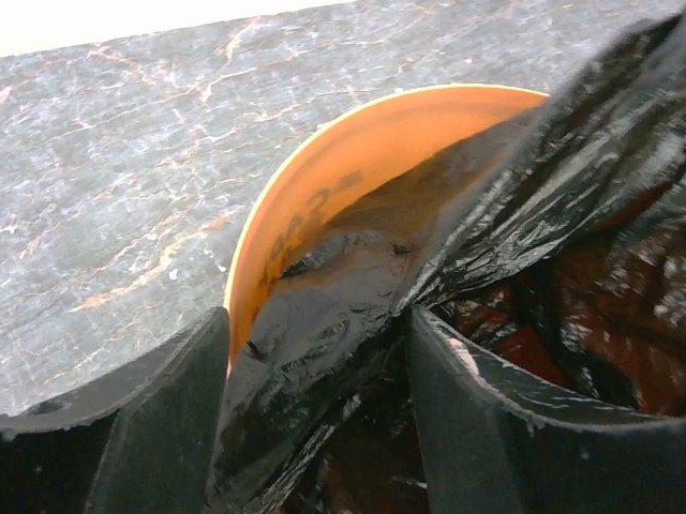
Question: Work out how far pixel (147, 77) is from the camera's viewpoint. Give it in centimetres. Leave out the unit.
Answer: 52.6

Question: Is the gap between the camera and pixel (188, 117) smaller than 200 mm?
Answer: no

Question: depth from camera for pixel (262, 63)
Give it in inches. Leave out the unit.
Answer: 21.3

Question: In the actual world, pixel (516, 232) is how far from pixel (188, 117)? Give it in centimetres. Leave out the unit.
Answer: 45.2

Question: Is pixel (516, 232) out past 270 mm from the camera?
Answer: no

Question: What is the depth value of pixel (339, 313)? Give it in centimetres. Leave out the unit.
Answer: 16.8

